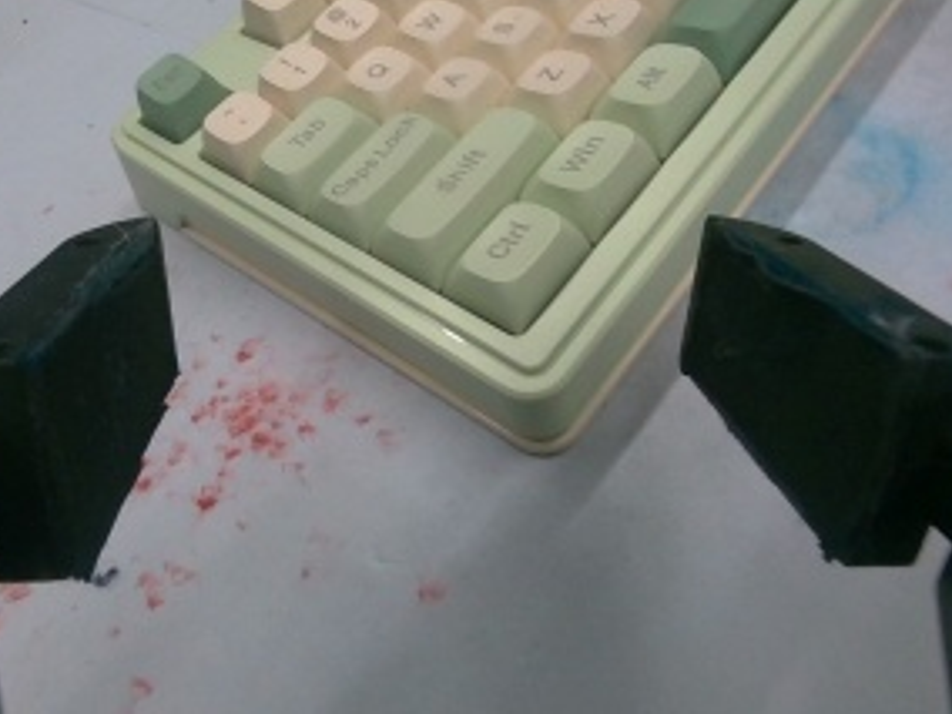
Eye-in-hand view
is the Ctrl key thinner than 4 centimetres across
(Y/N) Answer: Y
